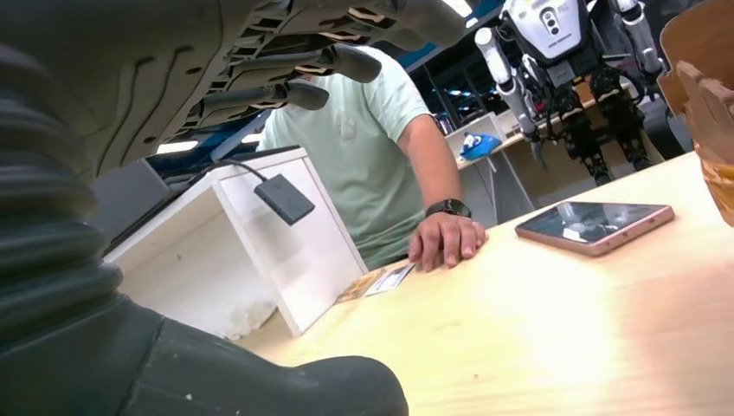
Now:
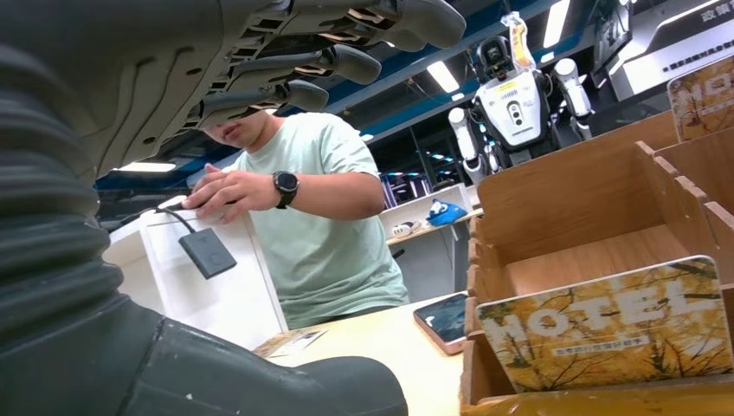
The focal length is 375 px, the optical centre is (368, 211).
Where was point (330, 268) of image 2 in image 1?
[391, 209]
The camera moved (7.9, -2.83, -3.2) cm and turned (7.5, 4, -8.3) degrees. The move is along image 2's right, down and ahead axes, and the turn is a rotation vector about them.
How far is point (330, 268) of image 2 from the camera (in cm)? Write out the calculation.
In image 1: (391, 209)
Lens distortion: small
Corrected for the turn = (391, 209) rotated by (-7.5, -4, 8.3) degrees = (361, 260)
Parallax in x = 361 - 330 = 31 px
Pixels from centre = 361 - 368 = -7 px
Depth = (focal length · move right - pixels from centre · move ahead) / parallax = (375 · 7.9 - (-7) · (-3.2)) / 31 = (2962.5 - 22.4) / 31 = 2940.1 / 31 = 94.8 cm
